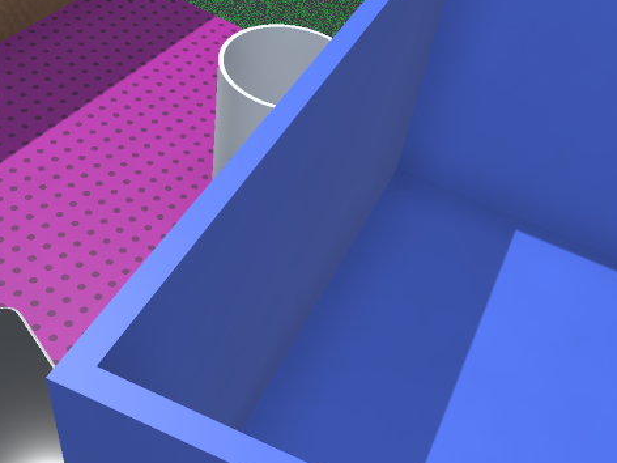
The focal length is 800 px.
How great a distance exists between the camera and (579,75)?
0.518 meters

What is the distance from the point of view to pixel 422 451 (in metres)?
0.459

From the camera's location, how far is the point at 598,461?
0.469m

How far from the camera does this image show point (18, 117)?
2.027ft

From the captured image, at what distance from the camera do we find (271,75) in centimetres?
57.2

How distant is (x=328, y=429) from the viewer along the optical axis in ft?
1.515

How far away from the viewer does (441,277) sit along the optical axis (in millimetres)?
557

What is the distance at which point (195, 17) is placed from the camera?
741 millimetres

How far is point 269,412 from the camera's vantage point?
465 mm
